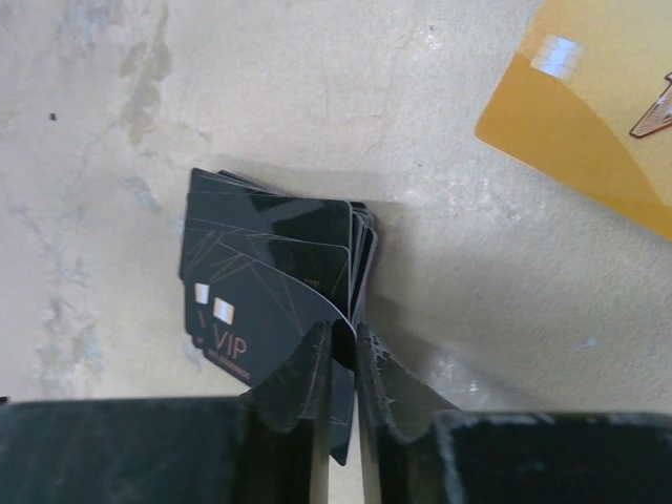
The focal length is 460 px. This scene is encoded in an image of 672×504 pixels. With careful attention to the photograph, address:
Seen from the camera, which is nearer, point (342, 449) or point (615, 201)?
point (615, 201)

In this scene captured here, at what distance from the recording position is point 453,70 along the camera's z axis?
0.150m

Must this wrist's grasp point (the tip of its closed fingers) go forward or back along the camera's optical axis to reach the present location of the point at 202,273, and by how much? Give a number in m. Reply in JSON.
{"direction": "forward", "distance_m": 0.048}

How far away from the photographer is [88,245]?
0.299 meters

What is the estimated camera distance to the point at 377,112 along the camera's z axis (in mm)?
168

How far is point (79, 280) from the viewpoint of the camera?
1.019 feet

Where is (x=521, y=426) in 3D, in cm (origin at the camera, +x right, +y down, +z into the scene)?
(1.3, 1.2, 3.2)

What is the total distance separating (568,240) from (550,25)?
6.0 centimetres

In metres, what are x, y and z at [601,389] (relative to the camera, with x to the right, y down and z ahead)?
(0.079, 0.041, 0.132)

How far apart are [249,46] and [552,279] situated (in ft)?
0.519

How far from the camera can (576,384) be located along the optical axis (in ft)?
0.444

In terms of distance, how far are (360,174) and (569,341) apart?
0.093 meters

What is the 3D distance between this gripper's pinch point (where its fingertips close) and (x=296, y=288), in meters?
0.028

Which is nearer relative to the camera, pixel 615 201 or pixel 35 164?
pixel 615 201

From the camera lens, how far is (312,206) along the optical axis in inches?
6.34

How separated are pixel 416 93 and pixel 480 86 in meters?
0.023

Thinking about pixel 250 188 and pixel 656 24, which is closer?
pixel 656 24

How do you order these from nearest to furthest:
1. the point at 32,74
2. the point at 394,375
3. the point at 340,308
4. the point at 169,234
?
1. the point at 394,375
2. the point at 340,308
3. the point at 169,234
4. the point at 32,74

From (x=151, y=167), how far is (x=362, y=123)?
13.6 centimetres

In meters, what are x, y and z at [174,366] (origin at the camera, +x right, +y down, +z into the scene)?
(-0.090, 0.064, 0.256)

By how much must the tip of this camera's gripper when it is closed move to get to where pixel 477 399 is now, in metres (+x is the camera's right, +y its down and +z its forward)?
(0.045, 0.023, 0.007)

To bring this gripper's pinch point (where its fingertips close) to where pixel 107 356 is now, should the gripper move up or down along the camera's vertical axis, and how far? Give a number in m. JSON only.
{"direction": "down", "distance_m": 0.039}

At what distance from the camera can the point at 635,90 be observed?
0.102 m

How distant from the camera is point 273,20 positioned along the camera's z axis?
0.193 metres

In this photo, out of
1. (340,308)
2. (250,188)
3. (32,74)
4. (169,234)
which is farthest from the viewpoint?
(32,74)

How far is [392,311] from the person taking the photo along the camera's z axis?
171 millimetres

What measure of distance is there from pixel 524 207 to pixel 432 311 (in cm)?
4.8
